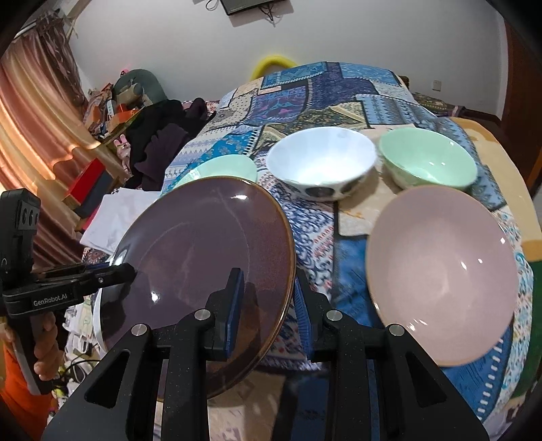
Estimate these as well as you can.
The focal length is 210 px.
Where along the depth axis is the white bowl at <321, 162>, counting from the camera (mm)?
I'd say 282mm.
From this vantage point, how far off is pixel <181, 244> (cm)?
Depth: 17cm.
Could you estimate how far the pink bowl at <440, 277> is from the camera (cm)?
That's 14cm.
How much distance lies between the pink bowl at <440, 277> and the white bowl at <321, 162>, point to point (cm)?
I'd say 22cm.
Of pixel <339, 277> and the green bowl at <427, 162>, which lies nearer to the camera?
Pixel <339, 277> is in front.
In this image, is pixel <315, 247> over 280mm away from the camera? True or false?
false
